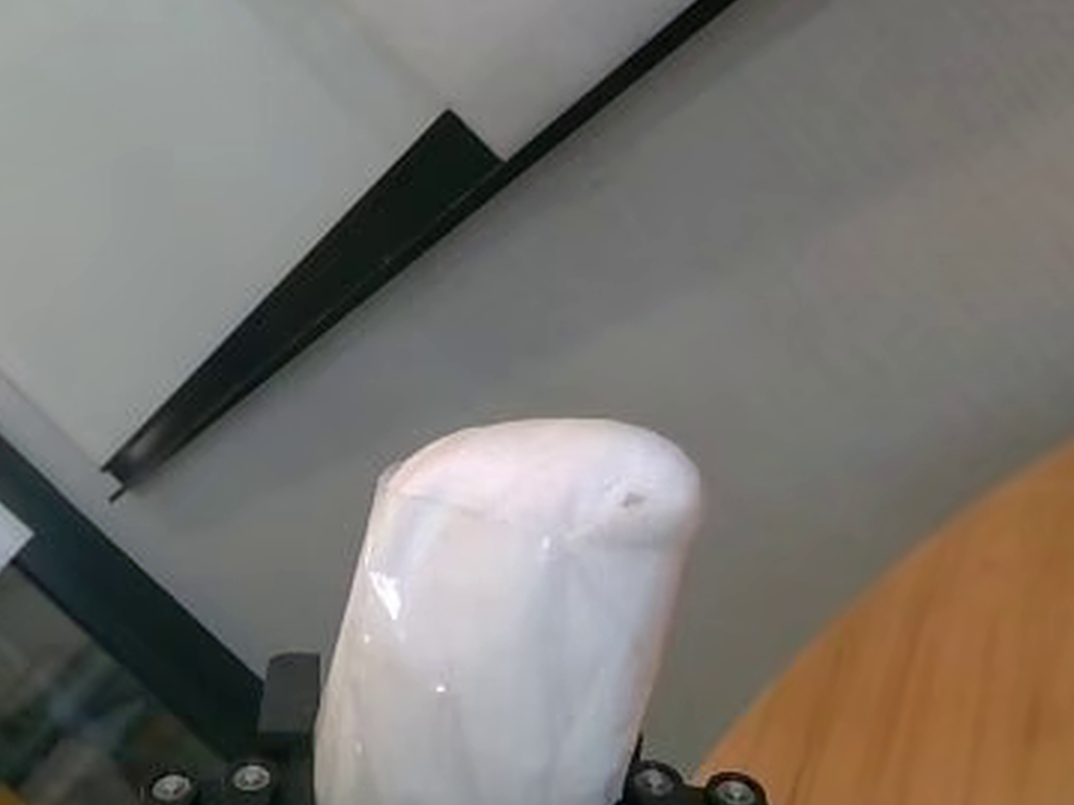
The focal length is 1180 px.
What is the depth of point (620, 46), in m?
0.56
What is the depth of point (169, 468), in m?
1.69
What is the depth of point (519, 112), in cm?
63.8
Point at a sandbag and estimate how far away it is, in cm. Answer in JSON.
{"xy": [501, 620], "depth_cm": 12.9}
